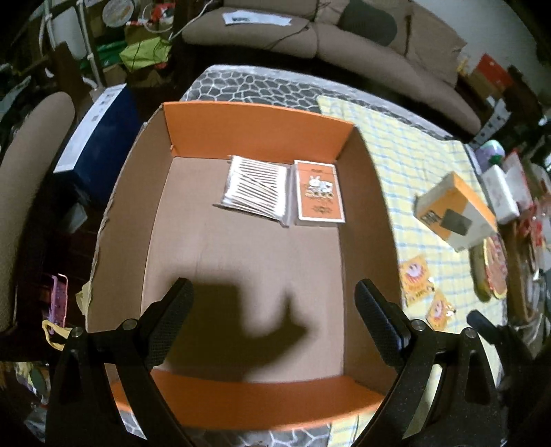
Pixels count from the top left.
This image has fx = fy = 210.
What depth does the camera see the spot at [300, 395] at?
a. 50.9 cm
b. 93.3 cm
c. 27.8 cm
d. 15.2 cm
d.
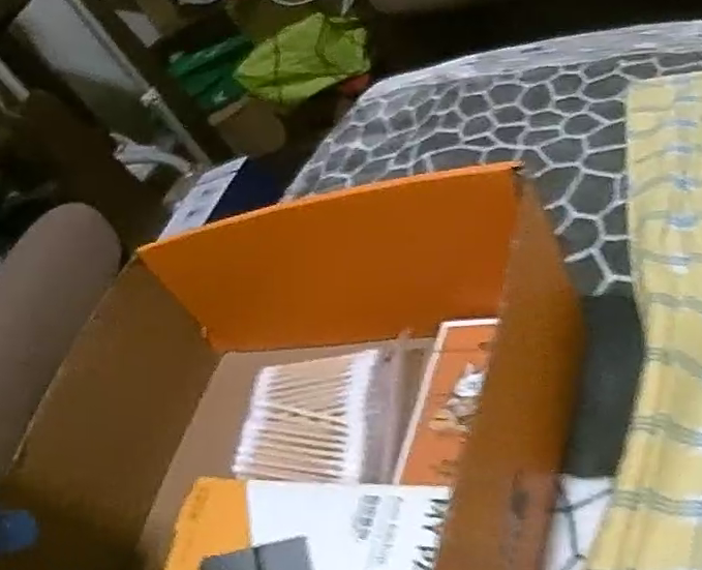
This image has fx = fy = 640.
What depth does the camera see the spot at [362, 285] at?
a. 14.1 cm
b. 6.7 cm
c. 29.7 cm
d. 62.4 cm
c.
